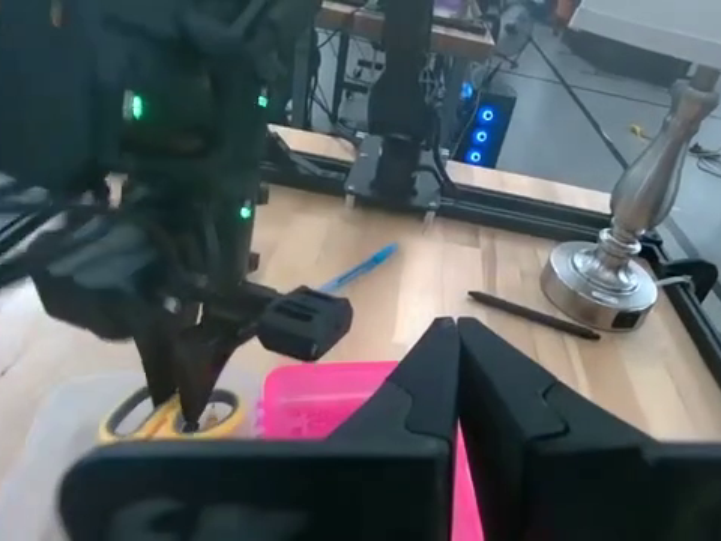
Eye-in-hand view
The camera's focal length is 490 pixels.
1. Q: how far are the fingertips from the black pen?
About 43.2 cm straight-line.
